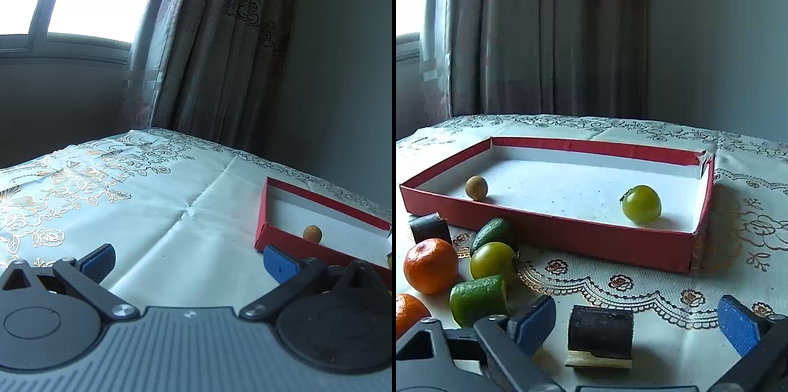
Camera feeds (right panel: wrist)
From the camera's point of view, which is nearer: the yellow-green tomato at (493,261) or the green tomato at (641,204)?
[A] the green tomato
[B] the yellow-green tomato
B
What's the grasp width for the green tomato at (641,204)?
[A] 0.035 meters
[B] 0.065 meters
[C] 0.019 meters
A
From the yellow-green tomato at (493,261), how far is the small brown fruit at (476,188)?
[A] 0.238 meters
[B] 0.391 meters
[C] 0.642 meters
[D] 0.145 meters
D
